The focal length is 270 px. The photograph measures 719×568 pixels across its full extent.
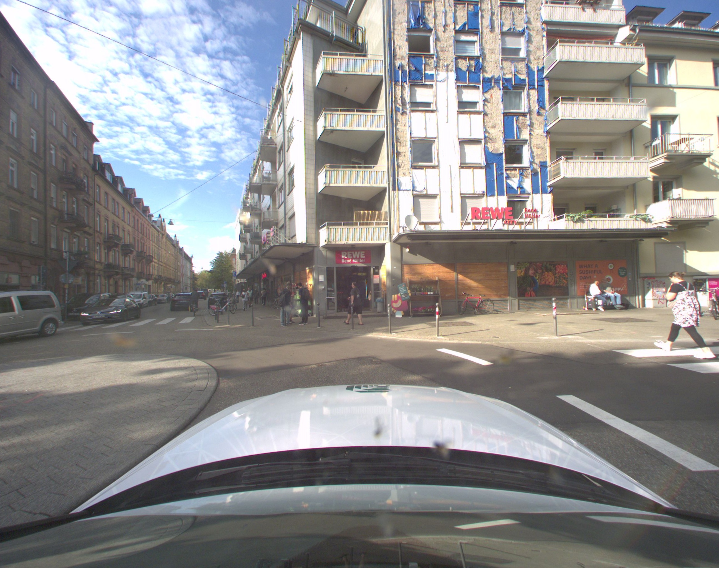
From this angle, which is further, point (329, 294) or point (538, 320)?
point (329, 294)

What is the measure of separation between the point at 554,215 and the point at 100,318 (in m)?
24.4

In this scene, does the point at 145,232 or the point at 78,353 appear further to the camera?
the point at 145,232

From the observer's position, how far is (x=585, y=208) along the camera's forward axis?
15.1 metres

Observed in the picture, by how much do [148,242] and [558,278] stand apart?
220 feet

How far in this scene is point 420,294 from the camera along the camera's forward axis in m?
12.5

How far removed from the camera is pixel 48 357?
6.63 metres

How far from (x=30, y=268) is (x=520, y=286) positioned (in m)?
32.8

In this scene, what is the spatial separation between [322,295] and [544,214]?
1187 cm

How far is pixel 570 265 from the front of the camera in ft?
44.1

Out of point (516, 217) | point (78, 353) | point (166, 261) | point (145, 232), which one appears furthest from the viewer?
point (166, 261)

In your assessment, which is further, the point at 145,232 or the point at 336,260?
the point at 145,232

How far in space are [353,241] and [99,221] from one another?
1426 inches

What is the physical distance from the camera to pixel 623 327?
8.41 metres

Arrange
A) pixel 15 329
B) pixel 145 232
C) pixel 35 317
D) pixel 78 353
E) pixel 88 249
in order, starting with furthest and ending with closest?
pixel 145 232 > pixel 88 249 > pixel 35 317 > pixel 15 329 > pixel 78 353

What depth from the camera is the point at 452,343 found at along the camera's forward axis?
682cm

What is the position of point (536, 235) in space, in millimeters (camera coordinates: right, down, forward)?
(7385, -1999, 11585)

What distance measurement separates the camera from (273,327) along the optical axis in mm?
10838

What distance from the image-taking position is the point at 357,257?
13.8m

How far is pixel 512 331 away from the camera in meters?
8.24

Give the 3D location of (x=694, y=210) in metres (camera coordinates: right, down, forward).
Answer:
(16.13, -3.48, 13.15)

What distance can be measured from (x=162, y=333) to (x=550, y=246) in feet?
57.9

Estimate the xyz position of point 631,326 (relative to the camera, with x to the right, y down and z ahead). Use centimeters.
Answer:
(860, 139, 866)
